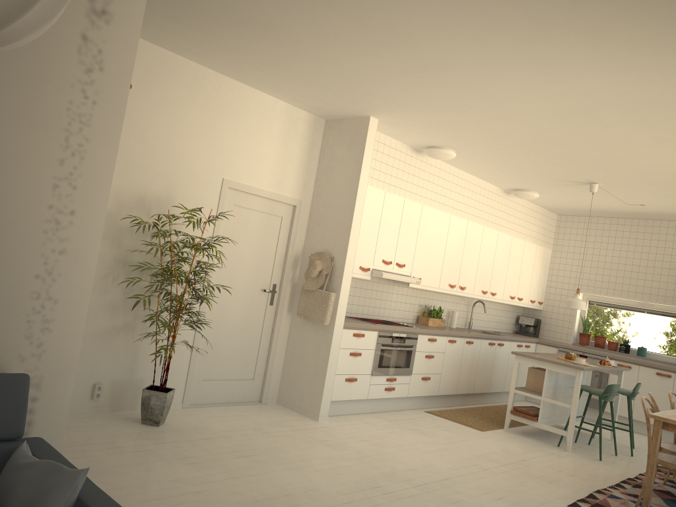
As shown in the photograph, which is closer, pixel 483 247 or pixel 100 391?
pixel 100 391

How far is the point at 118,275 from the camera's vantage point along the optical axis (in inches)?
179

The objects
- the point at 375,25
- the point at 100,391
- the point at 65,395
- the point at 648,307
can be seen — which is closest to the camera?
the point at 65,395

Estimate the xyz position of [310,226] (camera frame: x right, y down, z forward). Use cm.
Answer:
(-28, -23, 588)

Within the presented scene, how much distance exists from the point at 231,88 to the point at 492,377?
5080 millimetres

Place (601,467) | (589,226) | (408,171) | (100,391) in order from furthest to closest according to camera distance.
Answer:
(589,226)
(408,171)
(601,467)
(100,391)

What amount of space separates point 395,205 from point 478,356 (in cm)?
244

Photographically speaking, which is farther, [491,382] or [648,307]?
[648,307]

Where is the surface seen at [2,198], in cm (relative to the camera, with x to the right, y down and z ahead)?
(-135, -20, 235)

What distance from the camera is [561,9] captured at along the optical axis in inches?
118

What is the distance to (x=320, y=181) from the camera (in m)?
5.88

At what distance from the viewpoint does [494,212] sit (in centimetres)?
790

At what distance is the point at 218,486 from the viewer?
350 centimetres

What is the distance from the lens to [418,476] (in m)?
4.31

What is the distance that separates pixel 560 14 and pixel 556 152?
112 inches

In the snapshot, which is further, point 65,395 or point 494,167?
point 494,167

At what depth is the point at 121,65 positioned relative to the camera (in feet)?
8.67

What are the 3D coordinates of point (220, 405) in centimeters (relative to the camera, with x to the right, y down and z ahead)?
(-107, 143, 534)

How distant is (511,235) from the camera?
327 inches

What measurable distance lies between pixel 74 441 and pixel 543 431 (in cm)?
506

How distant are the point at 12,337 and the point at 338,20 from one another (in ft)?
8.25

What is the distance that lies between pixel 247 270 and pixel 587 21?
11.5 feet

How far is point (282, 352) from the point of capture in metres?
5.84
